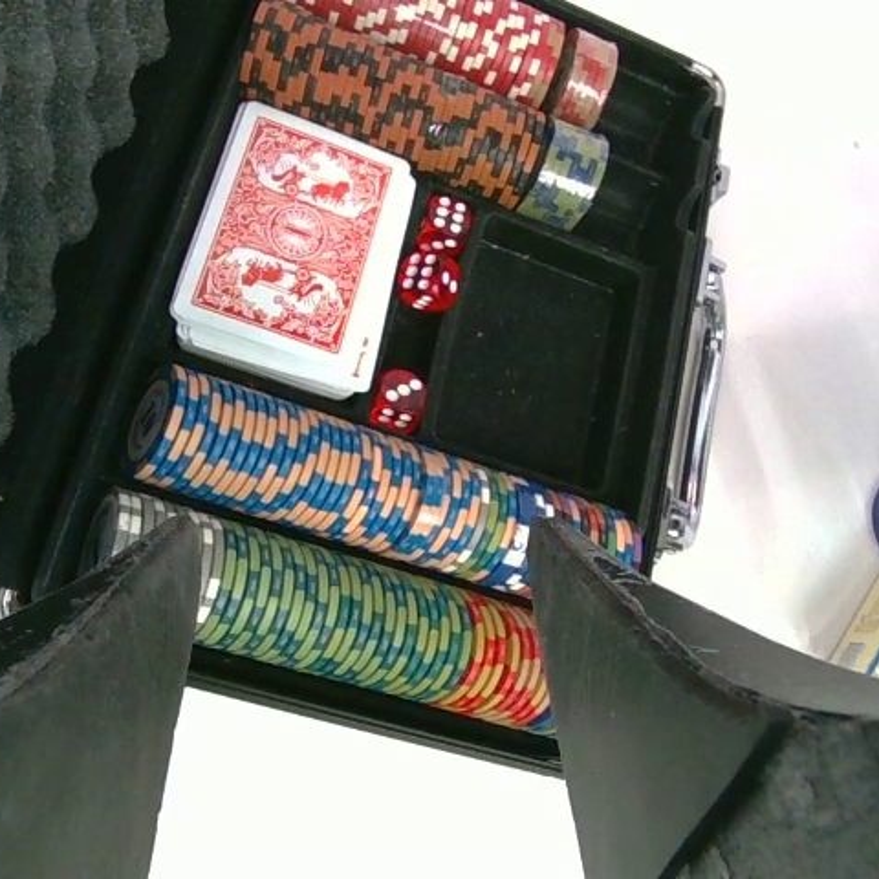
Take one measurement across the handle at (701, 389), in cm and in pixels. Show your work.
Actual size ≈ 12.1 cm
Endpoints: (678, 550), (720, 262)
Apparent size = √((720 − 678)² + (550 − 262)²) = 291 px
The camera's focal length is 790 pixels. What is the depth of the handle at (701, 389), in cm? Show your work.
Depth = focal length × actual size / apparent size = 790 × 12.1 / 291 = 32.8 cm
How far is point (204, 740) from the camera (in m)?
0.266
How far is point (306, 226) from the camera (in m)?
0.280
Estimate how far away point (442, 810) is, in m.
0.281
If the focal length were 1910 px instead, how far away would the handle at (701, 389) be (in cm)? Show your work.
Depth = focal length × actual size / apparent size = 1910 × 12.1 / 291 = 79.4 cm
